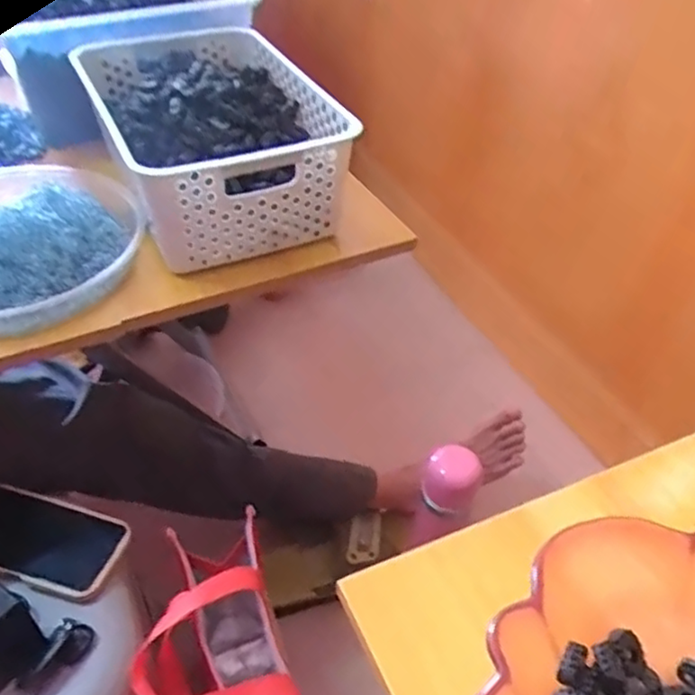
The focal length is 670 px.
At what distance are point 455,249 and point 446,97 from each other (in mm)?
312

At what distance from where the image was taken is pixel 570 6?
4.145 ft

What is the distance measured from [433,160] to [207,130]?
0.774 metres

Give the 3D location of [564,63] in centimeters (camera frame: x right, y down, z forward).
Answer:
(42.4, -55.4, 131.2)

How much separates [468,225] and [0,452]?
100.6cm

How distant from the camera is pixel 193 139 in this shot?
2.112 ft

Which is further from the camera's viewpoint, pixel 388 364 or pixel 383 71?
pixel 388 364

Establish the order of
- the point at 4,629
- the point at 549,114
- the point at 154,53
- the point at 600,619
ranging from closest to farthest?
1. the point at 600,619
2. the point at 4,629
3. the point at 154,53
4. the point at 549,114

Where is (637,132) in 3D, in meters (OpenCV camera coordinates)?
(0.606, -0.448, 1.405)

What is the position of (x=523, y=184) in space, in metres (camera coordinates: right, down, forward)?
(0.368, -0.341, 1.406)

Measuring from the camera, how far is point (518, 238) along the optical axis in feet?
4.791

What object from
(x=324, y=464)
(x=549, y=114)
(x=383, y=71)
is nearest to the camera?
(x=324, y=464)

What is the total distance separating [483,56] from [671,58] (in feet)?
1.301

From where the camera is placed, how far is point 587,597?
1.219 feet

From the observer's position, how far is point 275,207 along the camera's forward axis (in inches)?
23.06

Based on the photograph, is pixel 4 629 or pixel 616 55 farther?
pixel 616 55

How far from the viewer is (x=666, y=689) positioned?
1.134ft

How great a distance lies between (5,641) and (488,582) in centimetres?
36.2

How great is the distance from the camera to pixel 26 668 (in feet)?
1.715

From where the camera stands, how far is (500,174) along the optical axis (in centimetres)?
138.9

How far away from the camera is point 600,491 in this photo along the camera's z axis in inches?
18.22

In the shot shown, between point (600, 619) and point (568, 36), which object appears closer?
point (600, 619)

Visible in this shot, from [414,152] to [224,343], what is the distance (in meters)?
0.520
